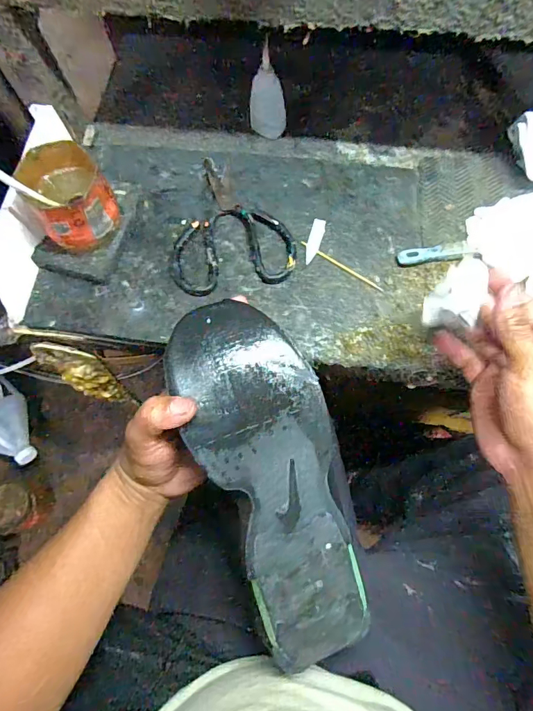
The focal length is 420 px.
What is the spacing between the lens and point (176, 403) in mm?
282

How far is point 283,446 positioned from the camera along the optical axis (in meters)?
0.301

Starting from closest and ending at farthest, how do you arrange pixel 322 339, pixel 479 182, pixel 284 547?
1. pixel 284 547
2. pixel 322 339
3. pixel 479 182

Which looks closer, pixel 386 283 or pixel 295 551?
pixel 295 551

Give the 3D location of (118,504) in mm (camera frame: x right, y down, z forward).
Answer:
(-118, 118, 333)

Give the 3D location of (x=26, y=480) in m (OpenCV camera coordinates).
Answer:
(-0.523, 0.272, 0.913)

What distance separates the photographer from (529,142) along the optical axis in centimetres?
43.4

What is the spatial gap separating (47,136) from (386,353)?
448mm

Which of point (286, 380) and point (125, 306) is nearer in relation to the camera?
point (286, 380)

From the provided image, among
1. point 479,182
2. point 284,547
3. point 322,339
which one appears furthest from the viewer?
point 479,182

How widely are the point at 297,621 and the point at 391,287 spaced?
321 mm

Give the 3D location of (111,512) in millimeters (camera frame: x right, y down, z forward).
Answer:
(-123, 125, 332)

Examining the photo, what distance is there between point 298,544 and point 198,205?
37.4 centimetres

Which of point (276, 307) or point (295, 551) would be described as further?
point (276, 307)

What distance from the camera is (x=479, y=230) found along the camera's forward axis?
1.476ft

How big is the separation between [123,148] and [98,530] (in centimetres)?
41.5

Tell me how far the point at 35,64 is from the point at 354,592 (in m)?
0.563

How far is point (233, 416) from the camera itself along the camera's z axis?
296 millimetres

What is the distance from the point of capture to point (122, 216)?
465mm

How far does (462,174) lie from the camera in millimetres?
477

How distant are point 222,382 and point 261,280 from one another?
18.3cm

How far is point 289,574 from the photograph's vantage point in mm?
304

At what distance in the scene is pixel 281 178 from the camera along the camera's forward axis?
0.487 meters
